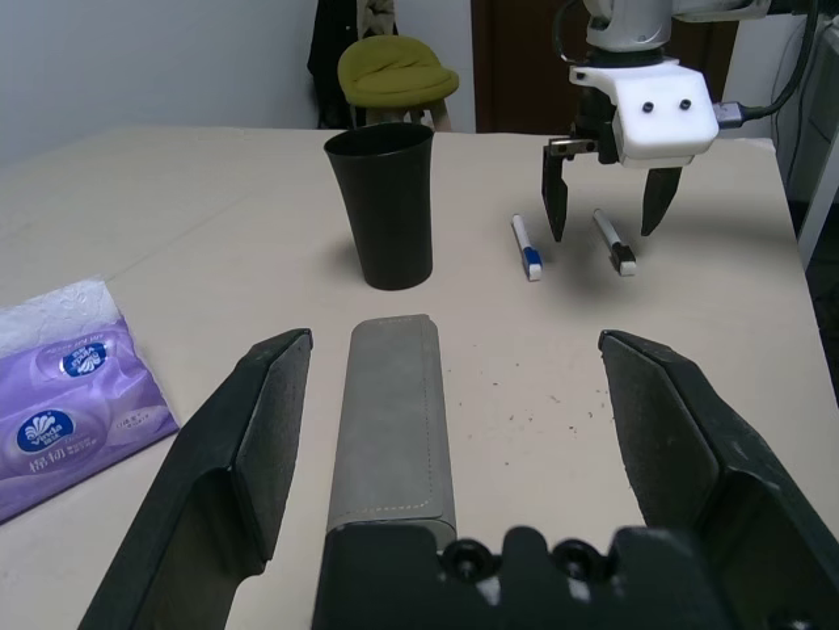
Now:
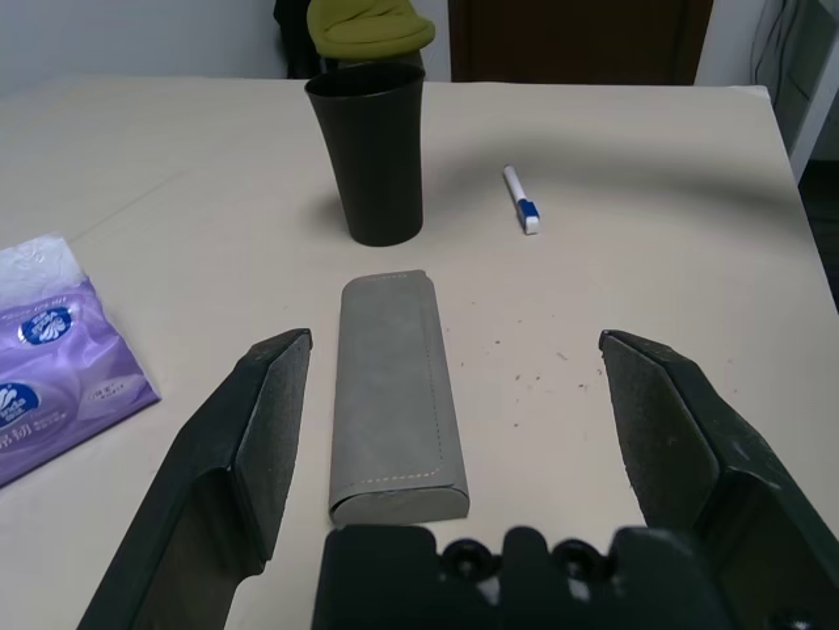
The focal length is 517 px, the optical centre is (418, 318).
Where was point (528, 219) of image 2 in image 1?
[532, 267]
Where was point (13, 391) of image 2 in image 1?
[52, 418]
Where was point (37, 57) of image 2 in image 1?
[90, 108]
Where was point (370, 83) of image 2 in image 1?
[384, 141]
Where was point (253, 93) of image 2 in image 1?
[283, 143]
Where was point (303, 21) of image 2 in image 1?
[334, 73]
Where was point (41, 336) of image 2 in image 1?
[79, 369]
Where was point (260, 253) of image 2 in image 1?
[279, 295]
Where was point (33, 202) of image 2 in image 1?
[78, 244]
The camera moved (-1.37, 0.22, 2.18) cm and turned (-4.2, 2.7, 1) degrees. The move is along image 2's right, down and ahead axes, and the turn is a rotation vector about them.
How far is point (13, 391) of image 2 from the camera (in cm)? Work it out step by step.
Match in image 1: (52, 418)
Lens distortion: small
Corrected for the turn = (52, 418) rotated by (4.2, -2.7, -1) degrees = (20, 389)
Parallax in x = 20 − 13 = 7 px, too small to triangulate
Depth ≈ 23.9 cm
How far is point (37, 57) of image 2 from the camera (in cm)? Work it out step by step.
Match in image 1: (90, 108)
Lens distortion: small
Corrected for the turn = (90, 108) rotated by (4.2, -2.7, -1) degrees = (38, 61)
Parallax in y = 61 − 57 = 4 px, too small to triangulate
Depth ≈ 139.7 cm
